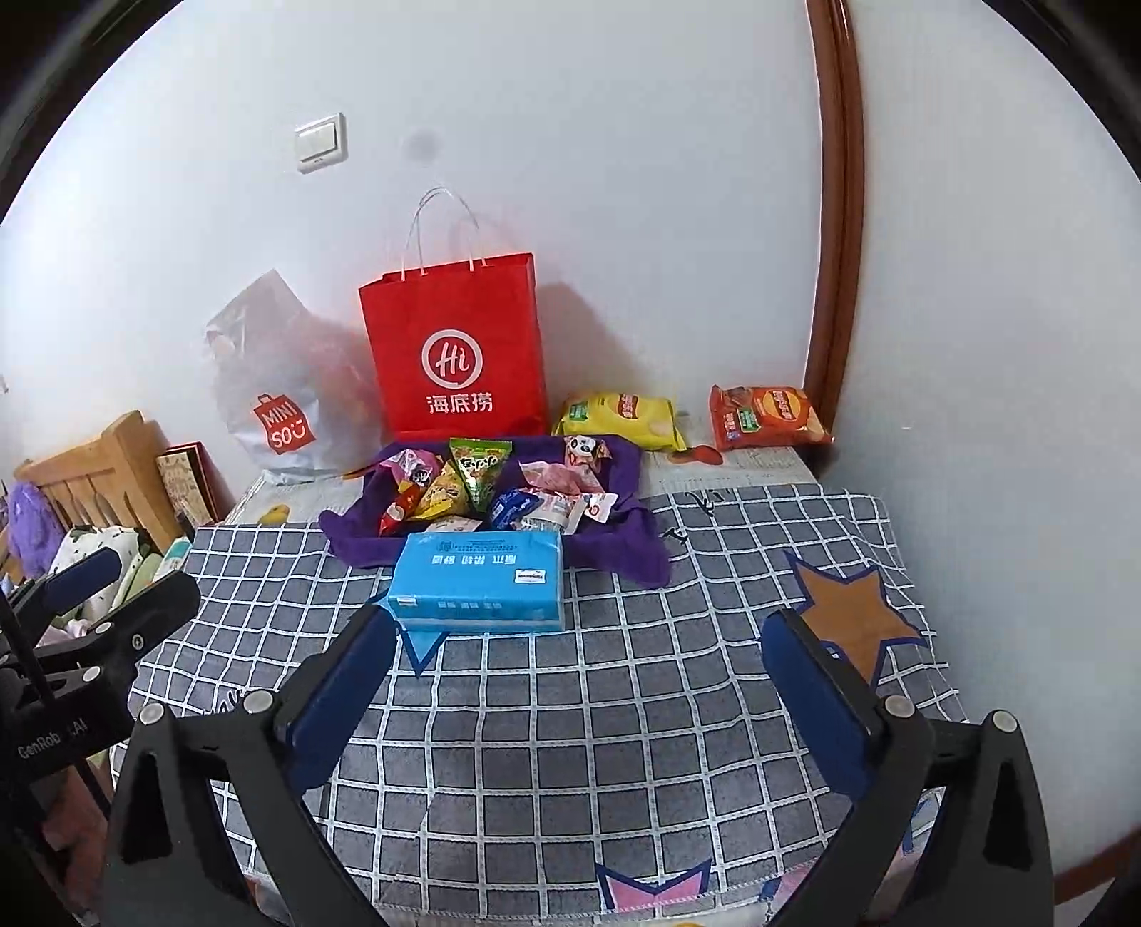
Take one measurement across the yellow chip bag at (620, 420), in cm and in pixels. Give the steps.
Real size ~ 17.1 cm
Endpoints: (561, 414), (678, 427)
Size in pixels = sqrt((678 - 561)**2 + (427 - 414)**2) = 118 px
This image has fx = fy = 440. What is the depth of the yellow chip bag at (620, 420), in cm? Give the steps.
Distance from the camera = focal length * real size / size in pixels = 440 * 17.1 / 118 = 63.8 cm
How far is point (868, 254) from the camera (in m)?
0.494
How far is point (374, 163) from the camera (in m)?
0.469
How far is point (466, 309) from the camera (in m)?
0.503
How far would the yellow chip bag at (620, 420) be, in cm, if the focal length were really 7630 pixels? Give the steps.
Distance from the camera = focal length * real size / size in pixels = 7630 * 17.1 / 118 = 1105.7 cm
